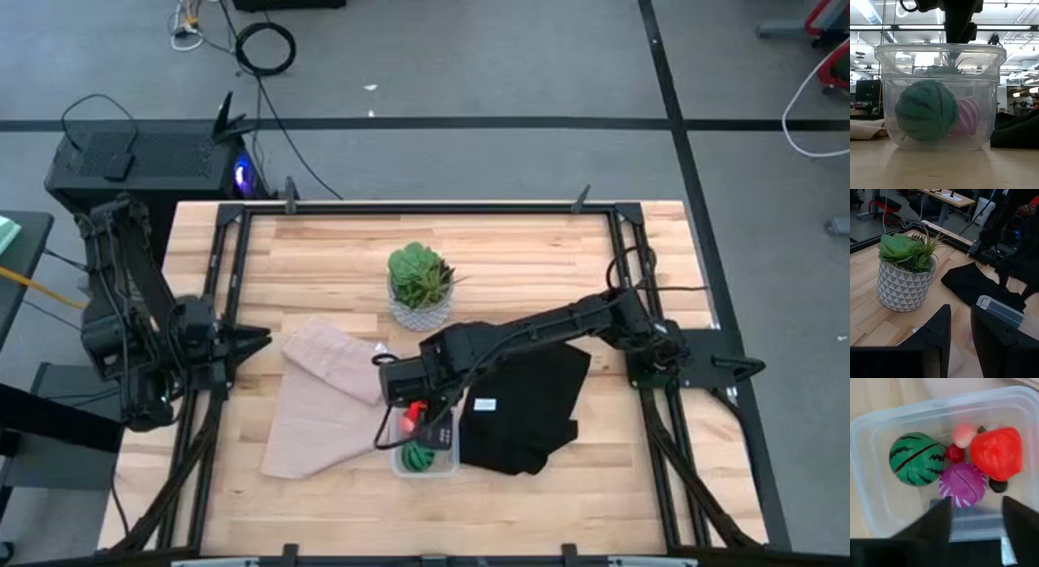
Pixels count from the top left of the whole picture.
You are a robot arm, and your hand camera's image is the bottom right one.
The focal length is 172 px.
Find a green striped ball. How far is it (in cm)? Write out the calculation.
Position in the image: (916, 458)
Endpoints: (892, 446), (940, 472)
Span in the image = √((940 − 892)² + (472 − 446)²) = 55 px
Real span ≈ 5.6 cm
Depth = focal length × real span / span in the image = 172 × 5.6 / 55 = 17.5 cm
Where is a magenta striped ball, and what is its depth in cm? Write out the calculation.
Position in the image: (963, 484)
Endpoints: (944, 470), (981, 499)
Span in the image = √((981 − 944)² + (499 − 470)²) = 47 px
Real span ≈ 4.9 cm
Depth = focal length × real span / span in the image = 172 × 4.9 / 47 = 17.9 cm
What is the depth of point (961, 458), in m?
0.193
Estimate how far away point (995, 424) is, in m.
0.210
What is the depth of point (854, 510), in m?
0.259
